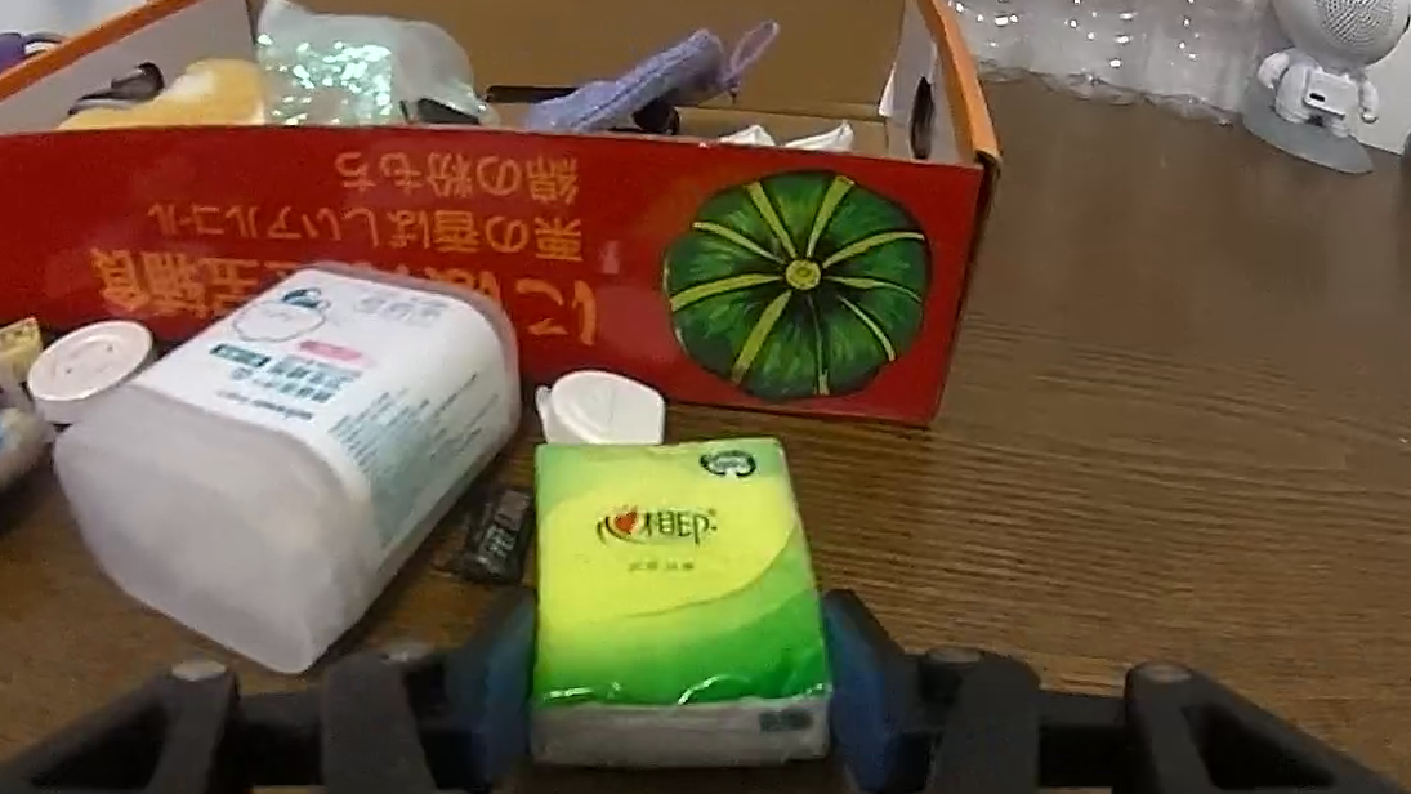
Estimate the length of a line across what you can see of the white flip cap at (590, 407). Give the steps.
Physical size ≈ 3.0 cm
Endpoints: (537, 407), (665, 407)
Size in the image = 665 - 537 = 128 px
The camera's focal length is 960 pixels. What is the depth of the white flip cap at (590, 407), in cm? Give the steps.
Depth = focal length × physical size / size in the image = 960 × 3.0 / 128 = 22.5 cm
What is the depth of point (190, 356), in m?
0.181
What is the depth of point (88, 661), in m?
0.166
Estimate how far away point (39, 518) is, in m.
0.199
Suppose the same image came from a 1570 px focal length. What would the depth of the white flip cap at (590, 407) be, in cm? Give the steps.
Depth = focal length × physical size / size in the image = 1570 × 3.0 / 128 = 36.8 cm
